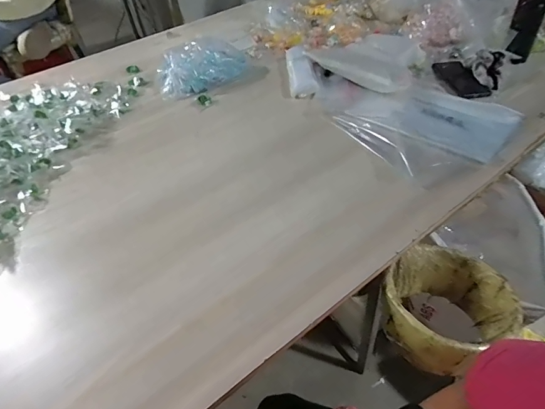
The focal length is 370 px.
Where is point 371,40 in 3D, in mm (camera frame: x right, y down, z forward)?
(261, -431, 951)

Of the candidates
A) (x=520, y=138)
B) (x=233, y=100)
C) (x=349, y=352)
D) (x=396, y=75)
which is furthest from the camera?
(x=349, y=352)

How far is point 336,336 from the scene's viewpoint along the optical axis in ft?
3.76

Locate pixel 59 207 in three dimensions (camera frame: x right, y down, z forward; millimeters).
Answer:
(-407, 4, 704)

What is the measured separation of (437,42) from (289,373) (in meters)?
1.03

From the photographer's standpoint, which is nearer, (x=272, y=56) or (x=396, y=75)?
(x=396, y=75)

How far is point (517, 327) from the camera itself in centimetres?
48.7

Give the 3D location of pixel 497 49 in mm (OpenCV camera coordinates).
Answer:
(536, -369, 862)

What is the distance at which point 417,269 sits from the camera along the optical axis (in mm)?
579

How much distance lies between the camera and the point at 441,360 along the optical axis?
47.7 cm

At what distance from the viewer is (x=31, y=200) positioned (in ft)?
2.31

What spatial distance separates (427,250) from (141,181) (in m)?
0.59

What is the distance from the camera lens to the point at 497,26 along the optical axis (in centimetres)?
87.3

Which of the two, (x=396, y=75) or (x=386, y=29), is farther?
(x=386, y=29)

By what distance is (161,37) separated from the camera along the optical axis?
1.20 meters

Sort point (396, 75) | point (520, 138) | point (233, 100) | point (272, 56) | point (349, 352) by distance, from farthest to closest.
point (349, 352)
point (272, 56)
point (233, 100)
point (396, 75)
point (520, 138)

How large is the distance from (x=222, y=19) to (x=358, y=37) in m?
0.47

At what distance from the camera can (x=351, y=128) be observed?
753mm

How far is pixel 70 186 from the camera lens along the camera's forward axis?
737 millimetres

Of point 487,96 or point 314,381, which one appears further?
point 314,381

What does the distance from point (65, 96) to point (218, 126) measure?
1.292ft

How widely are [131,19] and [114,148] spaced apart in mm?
1841
